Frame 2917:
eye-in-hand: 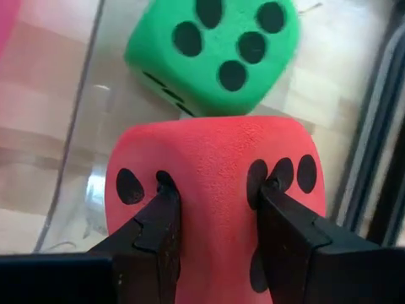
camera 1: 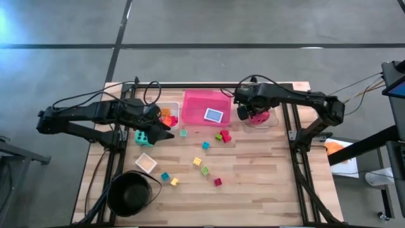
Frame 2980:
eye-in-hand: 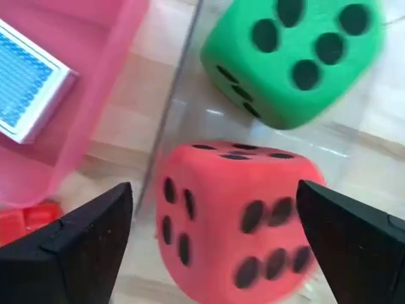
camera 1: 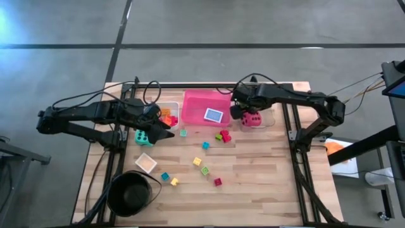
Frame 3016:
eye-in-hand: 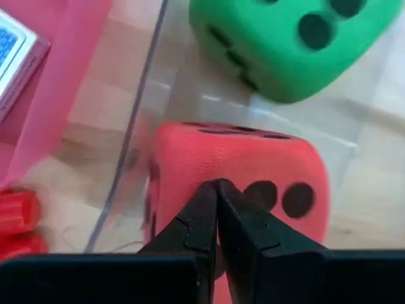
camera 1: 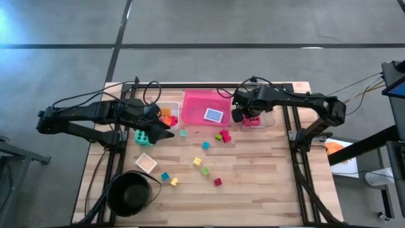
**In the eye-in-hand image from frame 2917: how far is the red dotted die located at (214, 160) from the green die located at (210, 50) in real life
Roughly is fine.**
3 inches

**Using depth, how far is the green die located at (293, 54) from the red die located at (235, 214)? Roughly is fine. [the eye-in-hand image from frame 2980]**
4 inches

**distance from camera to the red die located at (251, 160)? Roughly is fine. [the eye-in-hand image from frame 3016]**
5 inches

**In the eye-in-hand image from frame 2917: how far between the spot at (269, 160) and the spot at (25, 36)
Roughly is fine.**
7 inches

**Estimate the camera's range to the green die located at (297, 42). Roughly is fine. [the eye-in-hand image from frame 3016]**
5 inches

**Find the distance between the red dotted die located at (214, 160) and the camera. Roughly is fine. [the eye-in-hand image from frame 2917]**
4 inches

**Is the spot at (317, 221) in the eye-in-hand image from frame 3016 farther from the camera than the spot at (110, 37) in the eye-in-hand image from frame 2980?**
No

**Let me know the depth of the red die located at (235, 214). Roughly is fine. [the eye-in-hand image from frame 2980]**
5 inches

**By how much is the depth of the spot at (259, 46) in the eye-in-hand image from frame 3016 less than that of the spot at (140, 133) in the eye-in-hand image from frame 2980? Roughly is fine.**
4 inches

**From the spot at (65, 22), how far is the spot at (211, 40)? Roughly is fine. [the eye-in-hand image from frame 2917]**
5 inches

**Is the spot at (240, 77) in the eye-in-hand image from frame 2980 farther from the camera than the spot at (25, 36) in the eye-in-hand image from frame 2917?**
No

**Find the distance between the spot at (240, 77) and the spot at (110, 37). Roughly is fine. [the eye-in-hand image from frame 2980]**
5 inches

